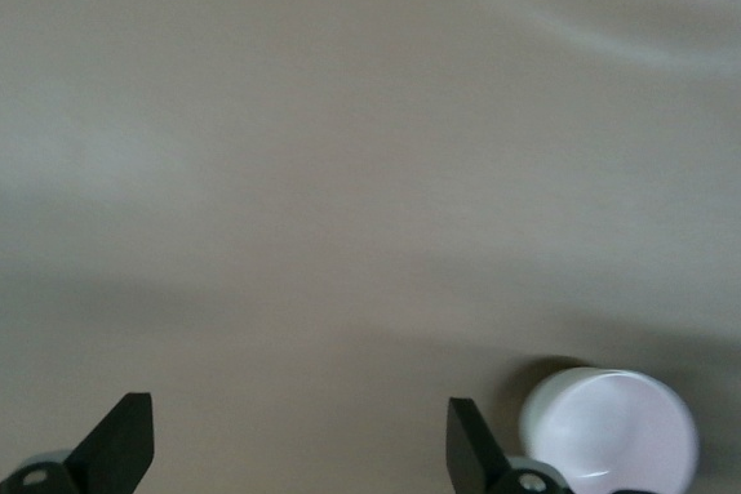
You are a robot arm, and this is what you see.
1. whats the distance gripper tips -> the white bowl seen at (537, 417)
0.289 metres.
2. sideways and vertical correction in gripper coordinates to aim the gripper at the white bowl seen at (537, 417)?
Right by 0.169 metres, down by 0.097 metres.
